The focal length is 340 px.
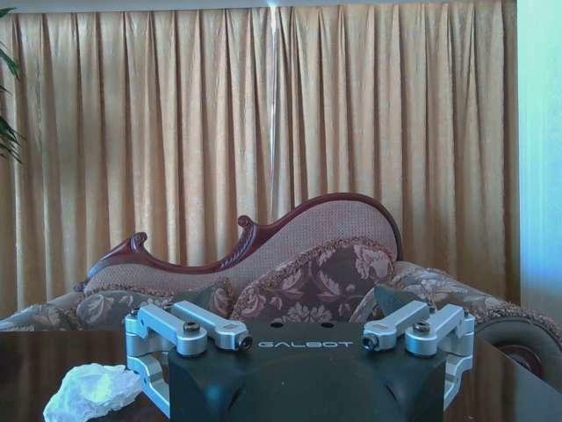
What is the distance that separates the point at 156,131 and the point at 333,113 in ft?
3.95

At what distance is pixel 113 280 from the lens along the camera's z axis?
1.67 m

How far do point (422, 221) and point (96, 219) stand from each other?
2238mm

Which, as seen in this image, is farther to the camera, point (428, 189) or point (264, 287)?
point (428, 189)

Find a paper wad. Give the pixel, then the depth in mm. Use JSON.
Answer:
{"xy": [92, 390], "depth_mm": 372}

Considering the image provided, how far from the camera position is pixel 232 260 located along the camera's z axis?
179.5 centimetres

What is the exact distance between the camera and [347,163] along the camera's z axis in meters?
2.34

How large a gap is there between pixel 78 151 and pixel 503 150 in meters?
2.87

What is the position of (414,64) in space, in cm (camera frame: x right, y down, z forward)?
(93.0, -100.7, 231.3)

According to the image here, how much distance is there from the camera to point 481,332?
90.9cm

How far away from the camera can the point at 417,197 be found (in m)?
2.33

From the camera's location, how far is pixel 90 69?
7.557 feet

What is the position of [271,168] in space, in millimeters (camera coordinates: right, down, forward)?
(-39, -300, 2305)

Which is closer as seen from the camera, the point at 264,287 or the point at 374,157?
the point at 264,287

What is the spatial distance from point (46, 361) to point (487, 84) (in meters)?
2.75

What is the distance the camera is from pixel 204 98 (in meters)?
2.31

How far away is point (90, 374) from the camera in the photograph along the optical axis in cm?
38.7

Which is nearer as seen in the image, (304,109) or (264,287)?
(264,287)
